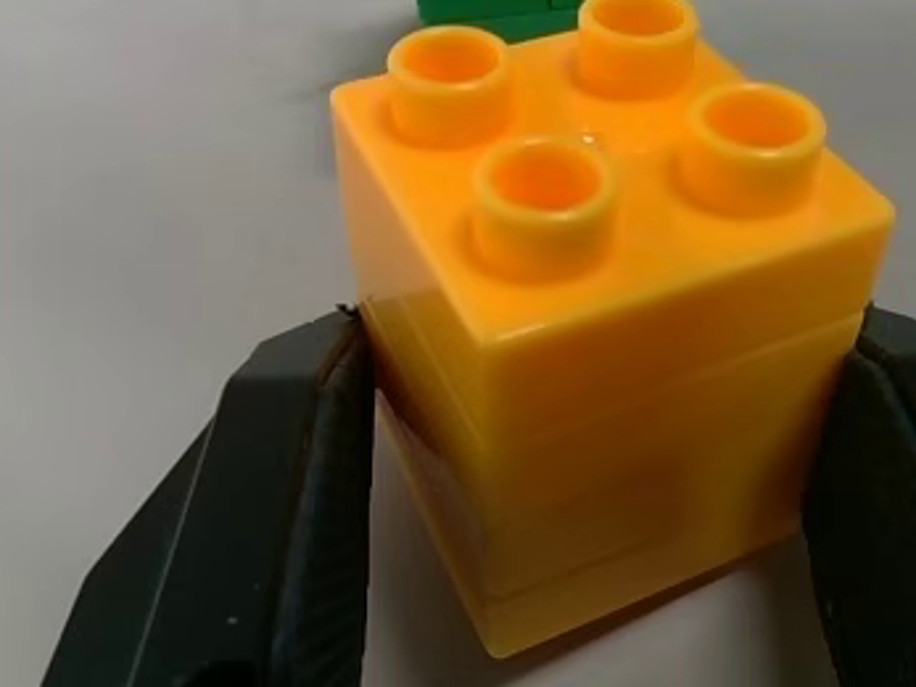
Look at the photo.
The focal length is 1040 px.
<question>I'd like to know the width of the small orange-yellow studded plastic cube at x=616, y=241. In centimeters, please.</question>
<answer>4.4 centimetres</answer>
